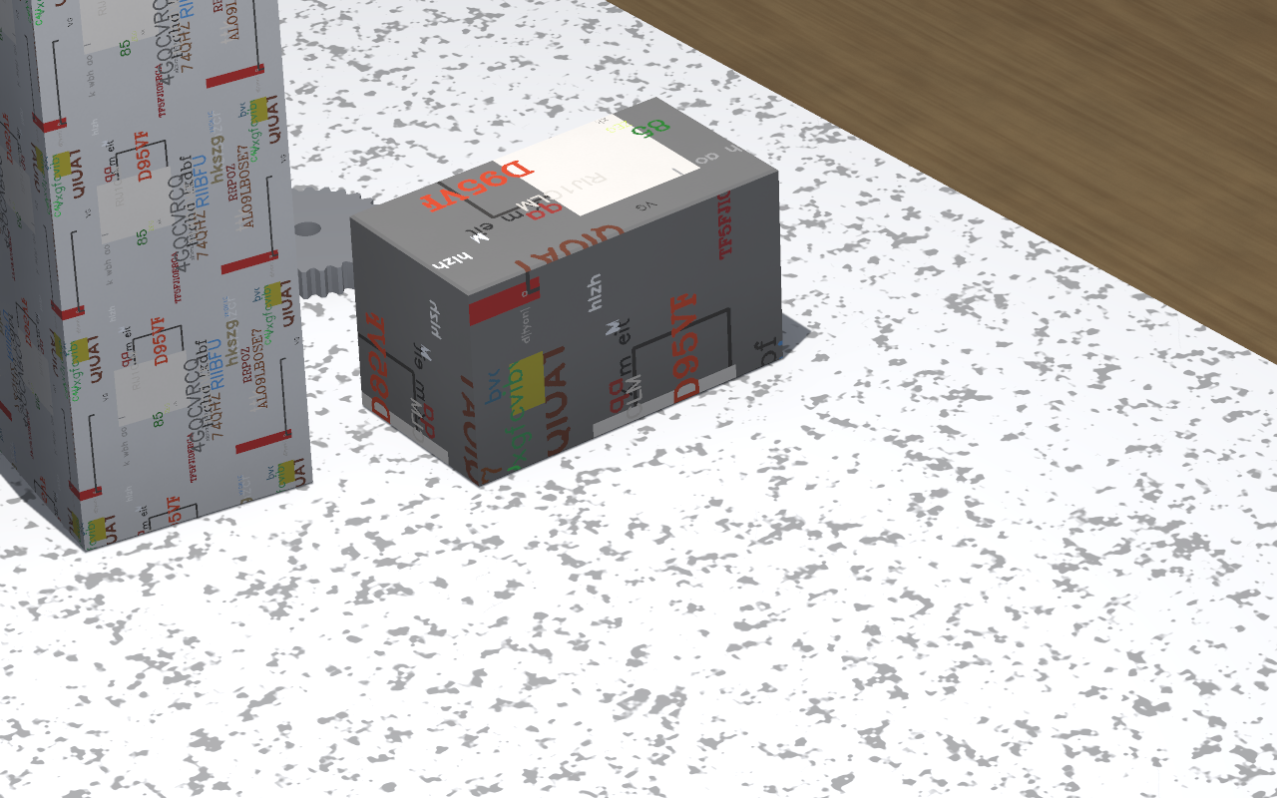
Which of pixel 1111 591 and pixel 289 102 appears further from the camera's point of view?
pixel 289 102

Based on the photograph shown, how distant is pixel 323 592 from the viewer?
170.7 cm

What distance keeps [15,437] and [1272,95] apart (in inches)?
74.35

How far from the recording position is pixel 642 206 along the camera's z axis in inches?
69.21

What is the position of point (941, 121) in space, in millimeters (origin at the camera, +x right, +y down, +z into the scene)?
(183, -168, 3535)

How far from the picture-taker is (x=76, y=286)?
5.526ft

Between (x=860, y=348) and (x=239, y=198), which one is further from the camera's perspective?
(x=860, y=348)

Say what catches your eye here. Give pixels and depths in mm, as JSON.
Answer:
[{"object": "box", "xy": [568, 288], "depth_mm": 1742}]

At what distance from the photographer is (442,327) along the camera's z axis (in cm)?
173.7

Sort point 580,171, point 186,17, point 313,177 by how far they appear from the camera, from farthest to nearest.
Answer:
point 313,177, point 580,171, point 186,17

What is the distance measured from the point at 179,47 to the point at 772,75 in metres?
1.942

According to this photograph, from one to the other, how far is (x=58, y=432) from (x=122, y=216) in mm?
77

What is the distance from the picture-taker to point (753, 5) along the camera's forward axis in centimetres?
367.1

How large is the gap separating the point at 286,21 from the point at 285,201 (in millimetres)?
318

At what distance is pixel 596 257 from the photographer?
1743 millimetres

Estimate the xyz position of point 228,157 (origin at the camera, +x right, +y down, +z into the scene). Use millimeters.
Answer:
(-119, -70, 1689)

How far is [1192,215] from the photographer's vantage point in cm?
342.6

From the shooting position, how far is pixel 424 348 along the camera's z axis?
1750 mm
